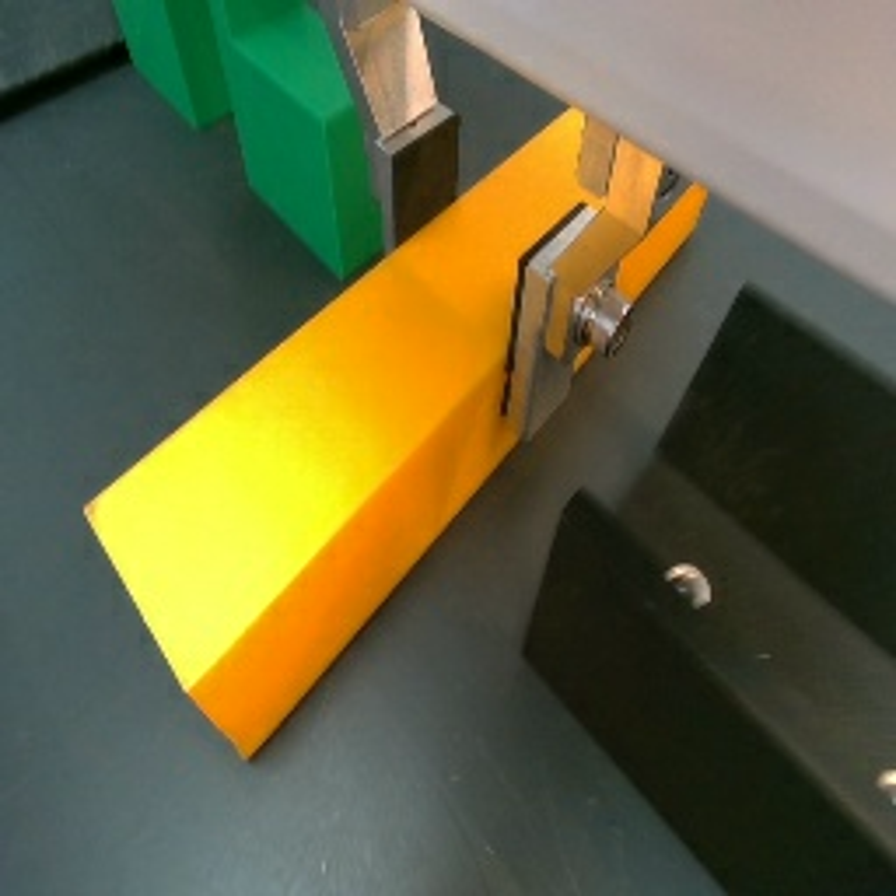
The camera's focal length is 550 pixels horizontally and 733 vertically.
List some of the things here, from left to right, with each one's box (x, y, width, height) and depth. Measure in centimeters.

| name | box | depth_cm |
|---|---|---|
| green block | [116, 0, 115, 126] | 21.4 |
| green block | [214, 0, 168, 276] | 16.4 |
| black metal channel bracket | [525, 290, 371, 606] | 8.4 |

